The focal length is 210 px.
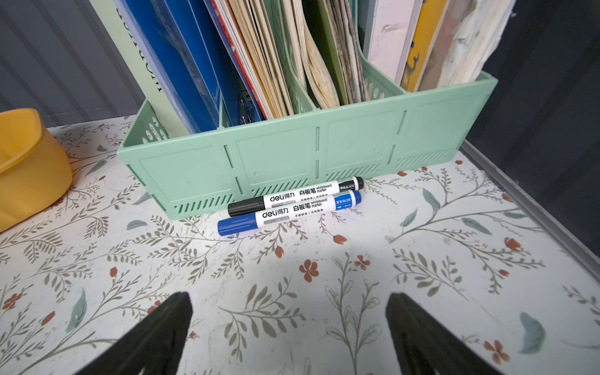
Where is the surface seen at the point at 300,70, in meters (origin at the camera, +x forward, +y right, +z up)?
(0.212, 0.009, 0.107)

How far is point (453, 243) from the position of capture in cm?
19.1

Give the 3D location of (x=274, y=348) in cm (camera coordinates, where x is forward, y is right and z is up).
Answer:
(15.1, -1.2, -11.1)

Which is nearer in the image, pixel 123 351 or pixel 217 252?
pixel 123 351

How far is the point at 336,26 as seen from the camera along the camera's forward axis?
0.600 feet

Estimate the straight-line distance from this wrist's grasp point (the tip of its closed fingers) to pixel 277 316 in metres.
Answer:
0.08

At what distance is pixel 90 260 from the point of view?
20.8cm

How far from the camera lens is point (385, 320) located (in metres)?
0.16

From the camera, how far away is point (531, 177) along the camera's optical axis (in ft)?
0.79

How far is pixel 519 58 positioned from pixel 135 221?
473mm

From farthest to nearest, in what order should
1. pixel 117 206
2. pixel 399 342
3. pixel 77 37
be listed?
pixel 77 37 > pixel 117 206 > pixel 399 342

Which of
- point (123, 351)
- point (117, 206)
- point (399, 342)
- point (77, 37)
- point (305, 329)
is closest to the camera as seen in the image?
point (123, 351)

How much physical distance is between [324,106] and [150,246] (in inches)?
8.96

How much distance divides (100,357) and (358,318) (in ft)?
0.50

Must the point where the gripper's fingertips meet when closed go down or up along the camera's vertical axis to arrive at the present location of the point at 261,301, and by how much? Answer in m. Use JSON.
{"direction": "down", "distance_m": 0.039}

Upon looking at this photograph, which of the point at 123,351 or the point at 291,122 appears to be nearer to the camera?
the point at 123,351

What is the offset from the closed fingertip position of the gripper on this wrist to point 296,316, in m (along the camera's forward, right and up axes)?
(0.068, 0.004, -0.045)

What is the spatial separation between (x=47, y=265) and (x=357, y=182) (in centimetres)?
32.2

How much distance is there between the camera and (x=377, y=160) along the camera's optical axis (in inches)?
8.92

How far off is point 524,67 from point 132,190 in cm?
48.8

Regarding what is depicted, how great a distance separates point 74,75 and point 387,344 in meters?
0.60

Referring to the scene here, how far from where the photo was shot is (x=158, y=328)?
7.4 centimetres

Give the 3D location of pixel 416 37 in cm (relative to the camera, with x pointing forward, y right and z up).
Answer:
(21.9, 13.2, 14.2)

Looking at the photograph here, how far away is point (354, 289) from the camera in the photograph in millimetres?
172

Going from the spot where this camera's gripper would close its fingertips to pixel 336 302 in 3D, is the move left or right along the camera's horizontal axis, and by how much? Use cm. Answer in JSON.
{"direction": "right", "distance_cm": 3.6}

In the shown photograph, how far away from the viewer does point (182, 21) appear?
0.548 ft

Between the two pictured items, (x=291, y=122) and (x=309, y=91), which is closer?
(x=291, y=122)
